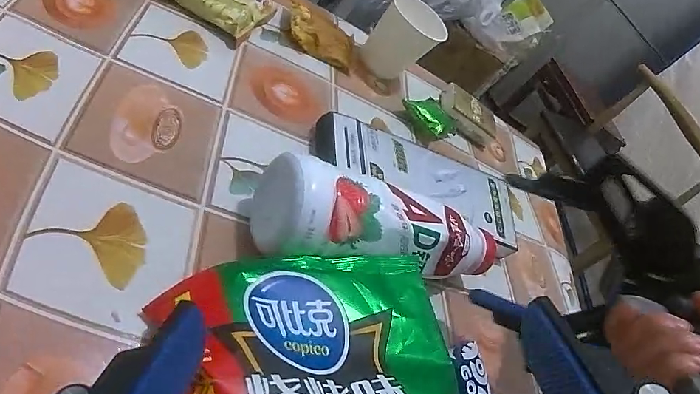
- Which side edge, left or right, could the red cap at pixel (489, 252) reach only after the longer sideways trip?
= left
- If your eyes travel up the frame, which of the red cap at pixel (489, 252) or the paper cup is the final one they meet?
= the paper cup
